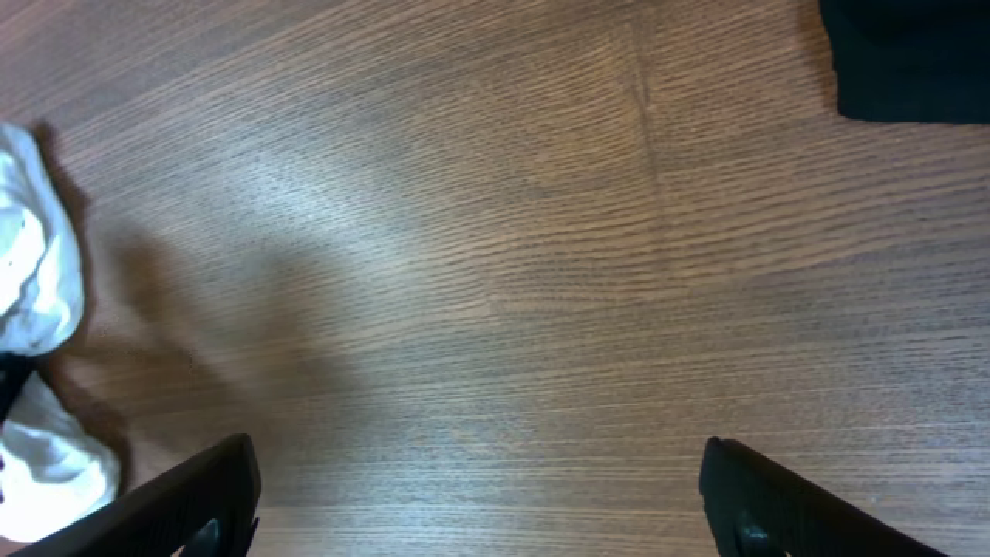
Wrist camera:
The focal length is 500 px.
(1) Per the end effector's camera, does it need to go up or down to point at the white garment near <59, 474>?
Solution: Down
(2) Per the end effector's camera, does it need to go up or down to point at the black garment near <908, 44>?
Solution: Up
(3) Could you work out how far sideways the hand needs to shift to line up with the black garment near <908, 44>?
Solution: 13.0 cm right
(4) Please estimate how far the black garment near <908, 44> lies ahead of the gripper tips along its pointing axis.
Solution: Roughly 10.0 cm
(5) Determine if the white garment near <59, 474> is positioned left of the end effector.
Solution: Yes
(6) Distance the end effector must still advance to draw level with the white garment near <59, 474>?
Solution: Roughly 15.5 cm
